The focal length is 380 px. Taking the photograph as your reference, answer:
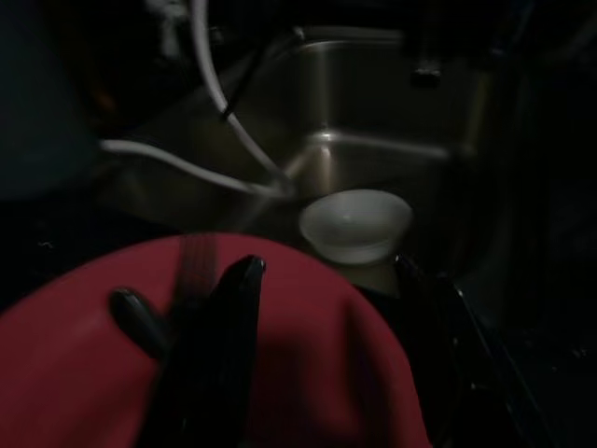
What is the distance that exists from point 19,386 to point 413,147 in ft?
1.926

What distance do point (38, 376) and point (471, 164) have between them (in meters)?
0.572

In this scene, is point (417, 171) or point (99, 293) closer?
point (99, 293)

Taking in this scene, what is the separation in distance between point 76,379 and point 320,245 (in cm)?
31.9

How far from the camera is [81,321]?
0.581 ft

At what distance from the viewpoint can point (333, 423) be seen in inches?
5.31

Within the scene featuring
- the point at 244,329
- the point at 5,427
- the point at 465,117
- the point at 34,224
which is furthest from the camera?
the point at 465,117

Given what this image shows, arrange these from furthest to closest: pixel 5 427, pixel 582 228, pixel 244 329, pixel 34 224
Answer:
pixel 34 224
pixel 582 228
pixel 5 427
pixel 244 329

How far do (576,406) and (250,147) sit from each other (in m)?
0.275

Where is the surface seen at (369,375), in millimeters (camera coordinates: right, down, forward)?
(25, 57, 139)

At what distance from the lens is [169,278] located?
192 millimetres

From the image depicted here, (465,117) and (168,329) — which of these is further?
(465,117)

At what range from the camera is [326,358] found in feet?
0.499

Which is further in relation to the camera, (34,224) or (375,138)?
(375,138)

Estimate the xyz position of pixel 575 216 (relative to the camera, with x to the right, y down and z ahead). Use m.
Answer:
(0.158, -0.003, 0.219)

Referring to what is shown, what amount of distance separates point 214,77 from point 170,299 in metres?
0.200

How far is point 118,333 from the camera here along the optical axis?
7.04 inches

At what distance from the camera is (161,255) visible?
19.6 cm

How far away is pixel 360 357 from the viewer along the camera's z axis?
14.5 centimetres

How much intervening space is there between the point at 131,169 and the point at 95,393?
0.258 metres

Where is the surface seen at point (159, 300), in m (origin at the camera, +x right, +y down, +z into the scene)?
(-0.071, 0.039, 0.188)

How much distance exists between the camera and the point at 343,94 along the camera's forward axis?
0.623 meters

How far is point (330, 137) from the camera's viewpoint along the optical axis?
673mm
